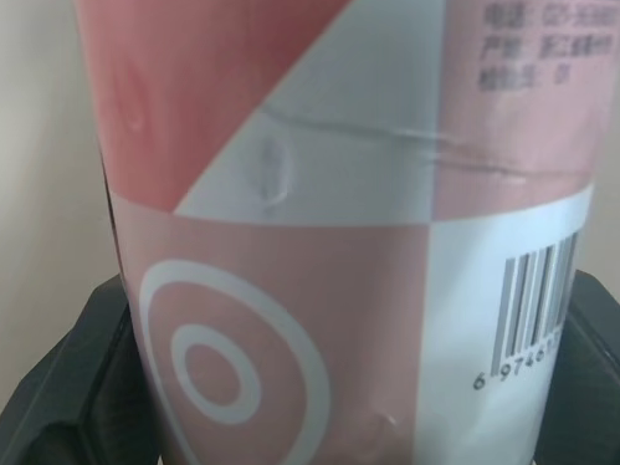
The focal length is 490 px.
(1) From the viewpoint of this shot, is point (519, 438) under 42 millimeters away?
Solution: no
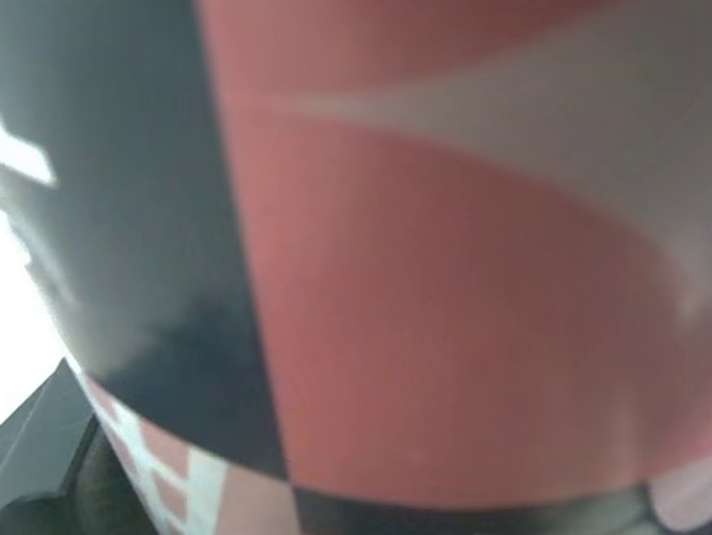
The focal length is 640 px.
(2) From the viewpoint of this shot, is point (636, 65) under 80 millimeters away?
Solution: yes
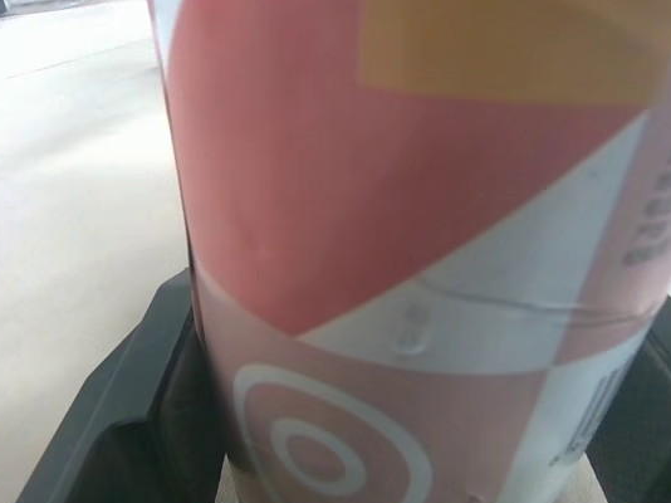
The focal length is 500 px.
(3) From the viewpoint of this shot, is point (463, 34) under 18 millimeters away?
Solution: no
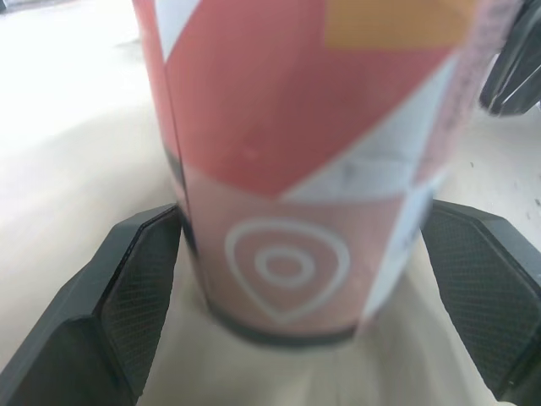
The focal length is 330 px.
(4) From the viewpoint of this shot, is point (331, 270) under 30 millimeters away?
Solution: no
